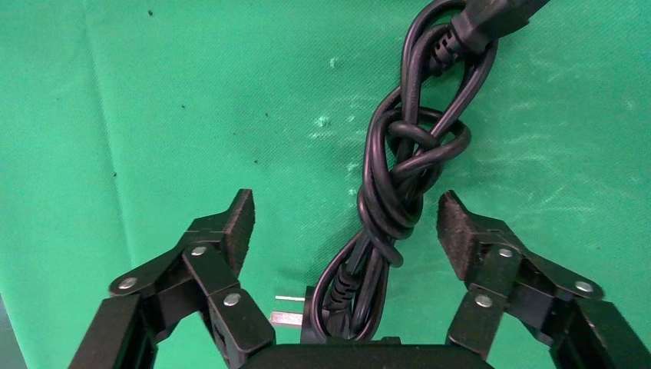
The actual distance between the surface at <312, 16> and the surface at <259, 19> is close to 0.028 metres.
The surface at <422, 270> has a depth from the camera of 0.201 metres.
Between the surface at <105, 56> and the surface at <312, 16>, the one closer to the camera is the surface at <312, 16>.
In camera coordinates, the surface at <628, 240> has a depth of 0.172 metres.
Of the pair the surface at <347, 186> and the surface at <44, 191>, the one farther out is the surface at <44, 191>.
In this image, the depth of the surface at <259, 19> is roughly 0.173 metres.
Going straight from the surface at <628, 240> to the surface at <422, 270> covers 0.105 metres.
